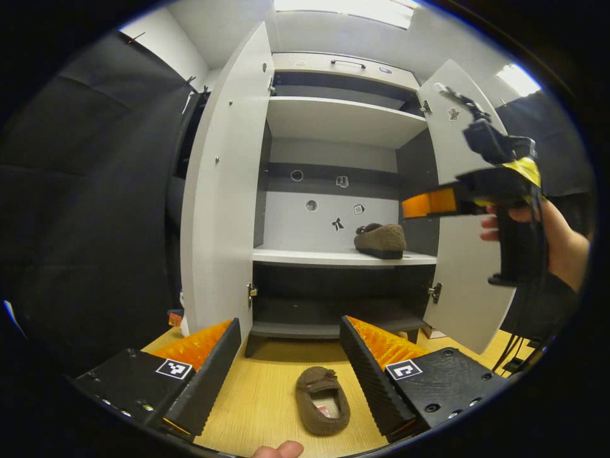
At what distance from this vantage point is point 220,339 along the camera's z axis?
10.7 centimetres

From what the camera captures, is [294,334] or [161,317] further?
[161,317]

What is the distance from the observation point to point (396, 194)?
0.718 m

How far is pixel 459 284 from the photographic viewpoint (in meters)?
0.348

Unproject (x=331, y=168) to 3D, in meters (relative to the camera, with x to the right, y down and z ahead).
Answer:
(0.097, -0.249, 0.702)

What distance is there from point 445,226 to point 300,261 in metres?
0.380

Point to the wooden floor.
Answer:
(260, 401)

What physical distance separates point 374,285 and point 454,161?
1.751 ft

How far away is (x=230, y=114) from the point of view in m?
0.225

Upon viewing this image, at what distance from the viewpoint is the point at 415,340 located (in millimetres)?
414

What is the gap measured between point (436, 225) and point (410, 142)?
1.190 ft

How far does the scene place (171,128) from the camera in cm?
76.8

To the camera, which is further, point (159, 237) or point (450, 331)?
point (159, 237)

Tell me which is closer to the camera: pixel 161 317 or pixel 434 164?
pixel 434 164

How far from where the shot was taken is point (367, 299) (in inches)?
25.24

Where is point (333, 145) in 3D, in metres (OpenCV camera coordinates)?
(0.111, -0.356, 0.700)

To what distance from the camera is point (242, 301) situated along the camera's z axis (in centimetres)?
34.2

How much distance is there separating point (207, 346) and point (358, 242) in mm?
525
